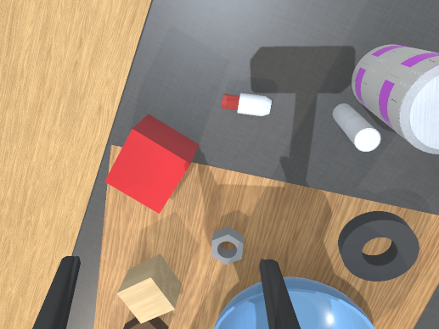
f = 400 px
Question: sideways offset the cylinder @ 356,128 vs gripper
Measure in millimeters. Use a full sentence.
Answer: The left/right gap between the gripper fingers and the cylinder @ 356,128 measures 128 mm to the right.

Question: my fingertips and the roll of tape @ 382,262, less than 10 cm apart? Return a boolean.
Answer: false

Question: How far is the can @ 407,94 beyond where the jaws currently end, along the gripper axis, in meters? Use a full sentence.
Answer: Only counting the approach direction, the can @ 407,94 is forward of the fingertip plane by 0.117 m.

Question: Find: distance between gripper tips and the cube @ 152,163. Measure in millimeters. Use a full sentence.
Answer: Measured at the fingertips, my distance to the cube @ 152,163 is 213 mm.

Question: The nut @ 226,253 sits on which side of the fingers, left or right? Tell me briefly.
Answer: The nut @ 226,253 lies to the gripper's right.

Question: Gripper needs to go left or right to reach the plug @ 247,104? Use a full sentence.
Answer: In the photo, the plug @ 247,104 is found to the right of the gripper.

